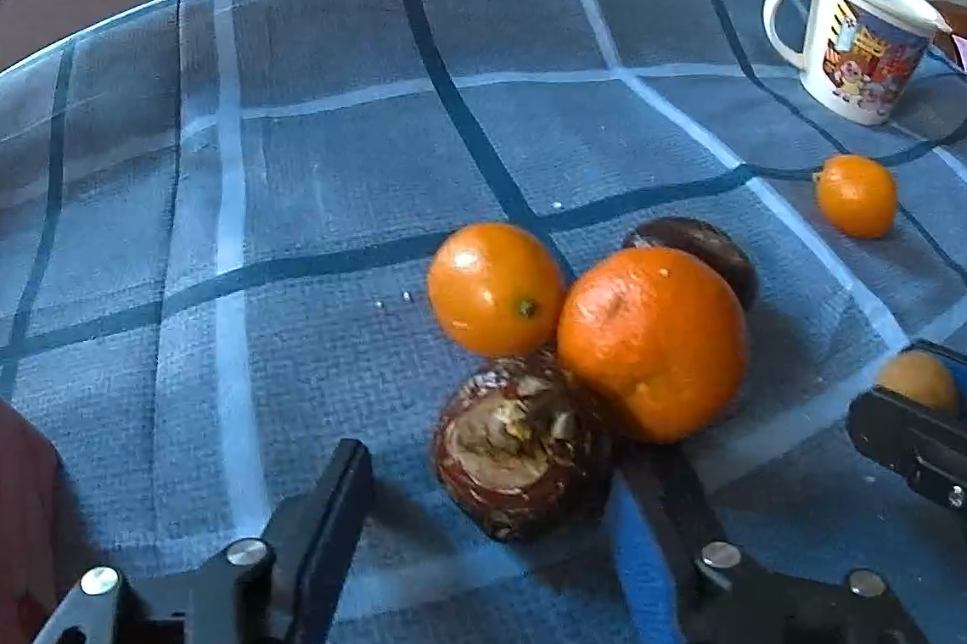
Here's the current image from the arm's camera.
Based on the image, is the wrinkled brown fruit near 518,443 less than 6 cm across? Reply YES or NO.
Answer:
YES
In which direction, left or right, would the large orange near 650,324 need to slide to be horizontally centred in this wrist-camera image?
Answer:
left
On screen, must the large orange near 650,324 move down or up to reach the wrinkled brown fruit near 518,443?
Answer:
down
